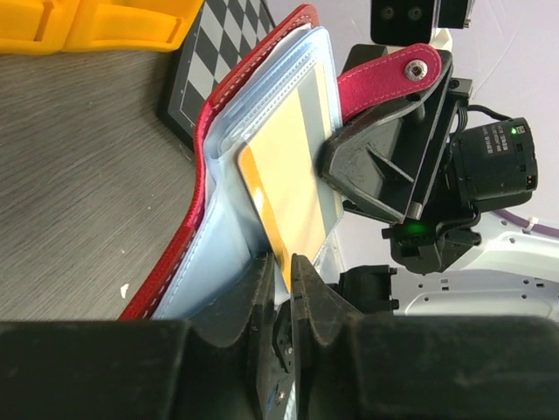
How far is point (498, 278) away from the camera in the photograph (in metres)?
0.448

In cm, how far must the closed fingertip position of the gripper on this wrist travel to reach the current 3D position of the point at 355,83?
9.0

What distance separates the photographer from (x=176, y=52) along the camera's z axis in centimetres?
33.7

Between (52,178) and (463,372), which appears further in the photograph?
(52,178)

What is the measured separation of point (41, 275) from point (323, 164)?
0.173m

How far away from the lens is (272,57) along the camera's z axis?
0.404 ft

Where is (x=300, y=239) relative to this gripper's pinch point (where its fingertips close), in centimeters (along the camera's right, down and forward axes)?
(0.9, -0.7, 0.6)

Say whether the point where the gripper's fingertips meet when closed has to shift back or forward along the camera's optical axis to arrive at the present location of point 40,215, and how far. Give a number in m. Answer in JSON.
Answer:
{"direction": "forward", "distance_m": 0.068}

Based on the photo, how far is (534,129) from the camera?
25.51 inches

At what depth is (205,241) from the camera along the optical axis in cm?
10.7

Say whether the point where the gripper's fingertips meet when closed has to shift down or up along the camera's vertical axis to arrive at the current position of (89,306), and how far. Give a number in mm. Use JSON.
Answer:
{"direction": "down", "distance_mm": 43}

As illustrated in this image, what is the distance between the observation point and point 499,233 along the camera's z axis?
0.340 metres

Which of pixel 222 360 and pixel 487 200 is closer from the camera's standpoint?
pixel 222 360

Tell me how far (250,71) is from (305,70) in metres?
0.023

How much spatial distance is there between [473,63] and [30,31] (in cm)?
64.4

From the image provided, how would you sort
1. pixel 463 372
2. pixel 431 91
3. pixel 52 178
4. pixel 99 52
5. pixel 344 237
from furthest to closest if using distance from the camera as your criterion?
pixel 344 237 > pixel 99 52 > pixel 52 178 > pixel 431 91 > pixel 463 372

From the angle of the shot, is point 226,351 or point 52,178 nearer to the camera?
point 226,351

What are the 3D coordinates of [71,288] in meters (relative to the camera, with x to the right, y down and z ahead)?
(-0.126, 0.047, 0.230)

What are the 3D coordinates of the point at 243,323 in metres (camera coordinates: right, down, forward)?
(-0.007, 0.023, 0.076)

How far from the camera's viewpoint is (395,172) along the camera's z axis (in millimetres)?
200

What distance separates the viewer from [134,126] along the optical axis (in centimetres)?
29.8

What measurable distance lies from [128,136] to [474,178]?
0.262 meters

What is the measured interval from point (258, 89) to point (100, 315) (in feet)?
0.662

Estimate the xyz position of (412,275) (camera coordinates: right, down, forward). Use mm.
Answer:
(176, 86, 494)

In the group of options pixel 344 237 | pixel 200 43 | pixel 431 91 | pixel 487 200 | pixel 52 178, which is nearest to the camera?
pixel 431 91

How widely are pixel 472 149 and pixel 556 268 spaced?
18.5cm

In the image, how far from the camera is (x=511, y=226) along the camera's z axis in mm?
346
